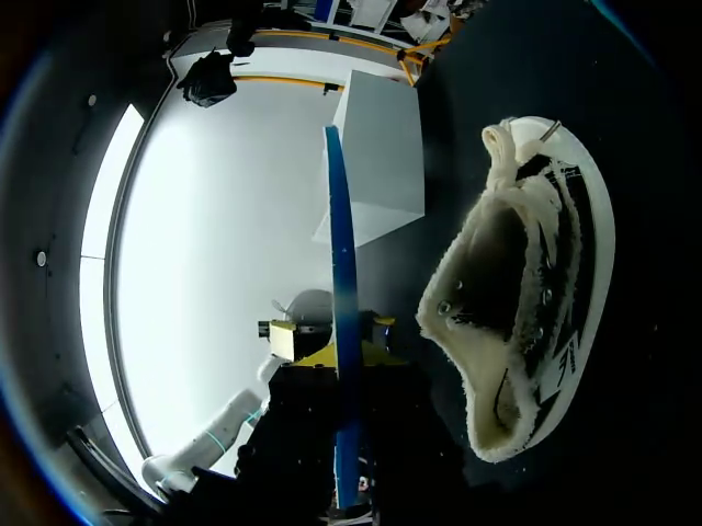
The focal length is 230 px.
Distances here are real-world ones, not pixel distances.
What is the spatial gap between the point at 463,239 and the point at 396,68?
7.210 feet

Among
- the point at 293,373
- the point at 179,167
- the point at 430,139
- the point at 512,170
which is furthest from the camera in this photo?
the point at 179,167

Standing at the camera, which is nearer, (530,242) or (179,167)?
(530,242)

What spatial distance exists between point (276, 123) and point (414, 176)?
1622mm

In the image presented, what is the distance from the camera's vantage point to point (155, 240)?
4.076ft

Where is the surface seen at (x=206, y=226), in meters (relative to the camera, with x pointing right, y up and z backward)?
(-1.003, 0.235, -1.351)

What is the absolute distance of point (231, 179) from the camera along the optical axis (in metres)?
1.40

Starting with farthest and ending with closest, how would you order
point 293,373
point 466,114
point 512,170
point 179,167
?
point 179,167 > point 466,114 > point 512,170 > point 293,373

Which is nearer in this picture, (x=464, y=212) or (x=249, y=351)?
(x=464, y=212)

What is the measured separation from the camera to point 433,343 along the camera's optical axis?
11.07 inches

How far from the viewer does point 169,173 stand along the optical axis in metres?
1.28

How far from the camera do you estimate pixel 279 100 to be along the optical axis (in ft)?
4.92

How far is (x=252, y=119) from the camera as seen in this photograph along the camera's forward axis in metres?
1.44

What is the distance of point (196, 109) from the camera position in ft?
4.33

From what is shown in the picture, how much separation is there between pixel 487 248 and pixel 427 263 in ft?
0.67

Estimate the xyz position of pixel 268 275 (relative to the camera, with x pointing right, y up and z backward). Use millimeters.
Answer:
(-552, -98, -1438)

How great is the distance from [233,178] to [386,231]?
1.41 m

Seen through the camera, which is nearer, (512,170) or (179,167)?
(512,170)

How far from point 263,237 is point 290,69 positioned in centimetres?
160.9

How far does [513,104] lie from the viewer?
0.16 m

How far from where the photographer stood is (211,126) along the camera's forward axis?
1.36 m

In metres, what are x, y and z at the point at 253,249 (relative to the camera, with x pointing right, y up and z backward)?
(-0.650, 0.074, -1.425)
